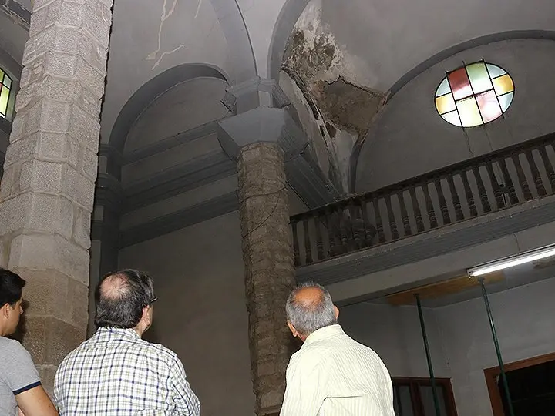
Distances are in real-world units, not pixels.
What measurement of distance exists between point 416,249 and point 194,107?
5.13 m

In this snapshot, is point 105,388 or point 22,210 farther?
point 22,210

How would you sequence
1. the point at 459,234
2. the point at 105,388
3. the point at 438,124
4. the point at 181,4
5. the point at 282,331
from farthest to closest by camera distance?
the point at 438,124
the point at 181,4
the point at 459,234
the point at 282,331
the point at 105,388

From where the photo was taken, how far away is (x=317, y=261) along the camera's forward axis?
9174mm

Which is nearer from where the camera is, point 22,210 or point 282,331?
point 22,210

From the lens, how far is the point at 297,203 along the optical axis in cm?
1099

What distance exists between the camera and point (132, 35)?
1047 centimetres

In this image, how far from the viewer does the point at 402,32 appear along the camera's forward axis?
12.2 meters

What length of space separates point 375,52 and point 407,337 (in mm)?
5669

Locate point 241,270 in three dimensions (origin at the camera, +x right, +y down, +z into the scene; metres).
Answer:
(-0.57, 0.99, 9.76)

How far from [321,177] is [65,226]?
8.01m

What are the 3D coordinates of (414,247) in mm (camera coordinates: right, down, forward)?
(1954, 567, 8671)

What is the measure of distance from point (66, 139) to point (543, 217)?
21.3ft

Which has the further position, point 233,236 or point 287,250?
point 233,236

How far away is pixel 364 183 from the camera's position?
1307cm

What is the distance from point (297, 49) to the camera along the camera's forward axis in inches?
441

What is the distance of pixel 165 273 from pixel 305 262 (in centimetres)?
258

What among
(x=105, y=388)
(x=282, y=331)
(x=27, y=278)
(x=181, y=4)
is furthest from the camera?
(x=181, y=4)

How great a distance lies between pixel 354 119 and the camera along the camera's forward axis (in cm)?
1289

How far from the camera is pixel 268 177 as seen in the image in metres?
8.30

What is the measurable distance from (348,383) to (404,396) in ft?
28.5

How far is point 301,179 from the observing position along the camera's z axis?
1084cm

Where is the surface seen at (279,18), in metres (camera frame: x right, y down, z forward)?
(0.03, -2.99, 9.68)
